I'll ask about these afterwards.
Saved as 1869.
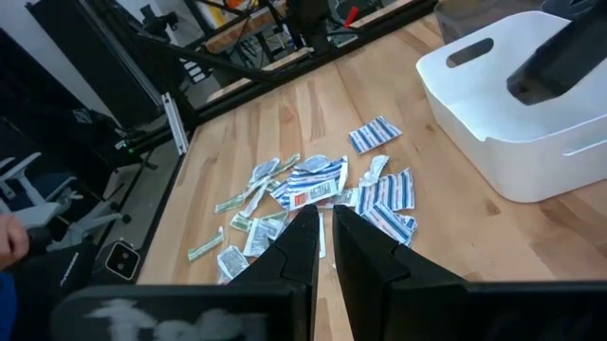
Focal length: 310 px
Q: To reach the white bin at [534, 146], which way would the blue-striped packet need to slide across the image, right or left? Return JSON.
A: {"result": "right"}
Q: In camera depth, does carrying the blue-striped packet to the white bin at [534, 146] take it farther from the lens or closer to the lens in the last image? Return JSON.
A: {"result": "closer"}
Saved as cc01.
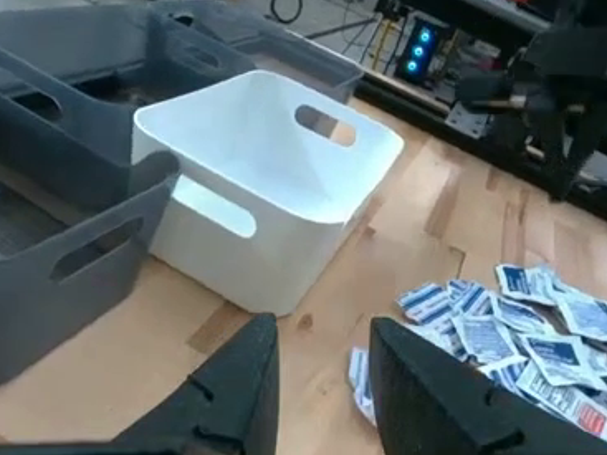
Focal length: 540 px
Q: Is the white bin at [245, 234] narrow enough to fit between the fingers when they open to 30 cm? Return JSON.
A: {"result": true}
